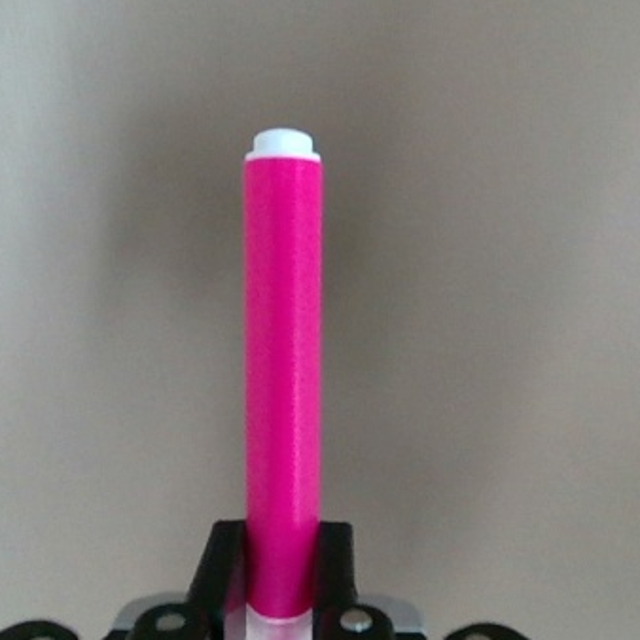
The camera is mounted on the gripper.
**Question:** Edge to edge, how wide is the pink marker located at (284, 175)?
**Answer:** 0.015 metres.

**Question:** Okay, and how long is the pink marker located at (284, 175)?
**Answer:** 0.098 metres.

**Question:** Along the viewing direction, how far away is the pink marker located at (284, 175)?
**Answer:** 0.146 metres.

